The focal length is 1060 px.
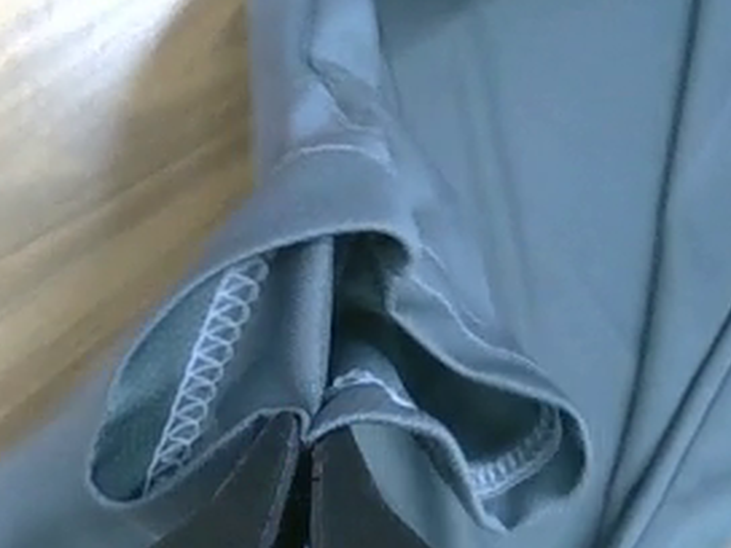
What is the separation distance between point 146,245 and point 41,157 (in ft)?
0.123

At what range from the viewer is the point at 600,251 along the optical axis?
359 millimetres

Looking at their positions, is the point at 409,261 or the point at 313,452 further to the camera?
the point at 409,261

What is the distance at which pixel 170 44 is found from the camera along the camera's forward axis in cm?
30.1

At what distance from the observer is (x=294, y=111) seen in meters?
0.248

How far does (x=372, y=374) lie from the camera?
167mm

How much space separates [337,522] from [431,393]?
0.085 m

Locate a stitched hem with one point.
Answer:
(399, 412)

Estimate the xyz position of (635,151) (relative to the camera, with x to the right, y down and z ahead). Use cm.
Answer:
(9.3, -4.2, 36.4)

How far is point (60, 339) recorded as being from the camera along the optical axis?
29.0 cm

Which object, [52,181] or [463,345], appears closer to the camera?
[463,345]

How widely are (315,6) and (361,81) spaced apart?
0.024m

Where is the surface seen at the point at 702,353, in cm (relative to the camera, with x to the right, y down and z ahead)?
(11.9, 2.8, 37.1)

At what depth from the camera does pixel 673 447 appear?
14.21 inches

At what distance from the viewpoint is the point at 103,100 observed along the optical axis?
11.56 inches

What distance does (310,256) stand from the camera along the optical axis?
0.169 metres

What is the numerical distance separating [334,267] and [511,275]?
0.589 ft

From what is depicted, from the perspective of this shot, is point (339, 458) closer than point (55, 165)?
Yes
